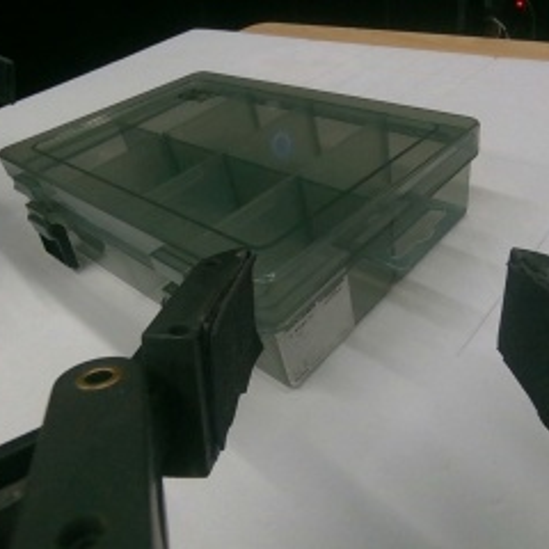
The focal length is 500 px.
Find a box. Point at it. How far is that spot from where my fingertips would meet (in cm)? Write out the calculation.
Where the fingertips would meet: pixel (379, 303), depth ≈ 11.2 cm
Box: pixel (314, 177), depth ≈ 20.9 cm
Ahead = object depth − fingertip depth = 20.9 − 11.2 = 9.7 cm
Right of the fingertips ≈ -1.9 cm
Down from the fingertips ≈ -4.7 cm
Distance = √(ahead² + right² + down²) = √(9.7² + (-1.9)² + (-4.7)²) = 10.9 cm
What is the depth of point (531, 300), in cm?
9.2
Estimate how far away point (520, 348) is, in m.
0.098
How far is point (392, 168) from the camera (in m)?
0.186
